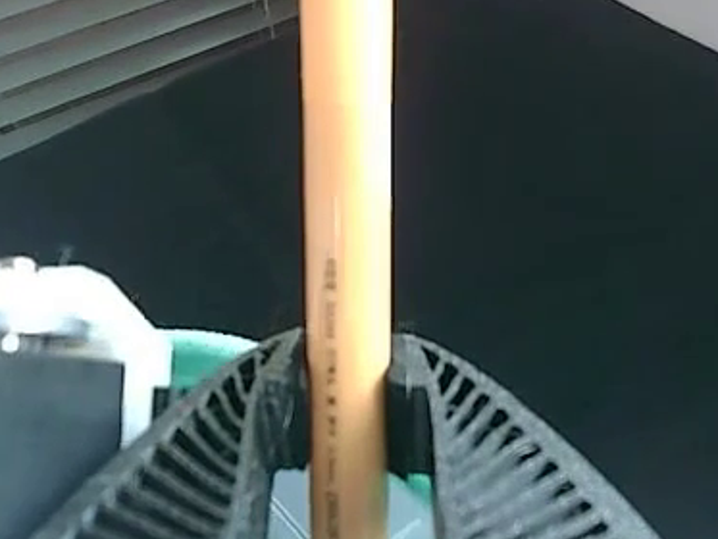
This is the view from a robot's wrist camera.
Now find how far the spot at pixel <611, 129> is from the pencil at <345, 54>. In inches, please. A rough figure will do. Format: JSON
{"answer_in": 19}
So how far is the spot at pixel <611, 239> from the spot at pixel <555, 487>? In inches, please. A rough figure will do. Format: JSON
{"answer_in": 17}
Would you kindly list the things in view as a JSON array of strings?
["orange stick with dark printing", "two ribbed gripper fingers", "teal object", "white and dark grey object", "black surface", "pale slatted object"]
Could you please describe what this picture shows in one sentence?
Two dark, ribbed gripper fingers hold an upright orange stick with small dark printing on it, in front of a black surface with a teal object and a white and grey object partly in view.
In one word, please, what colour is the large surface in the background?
Black
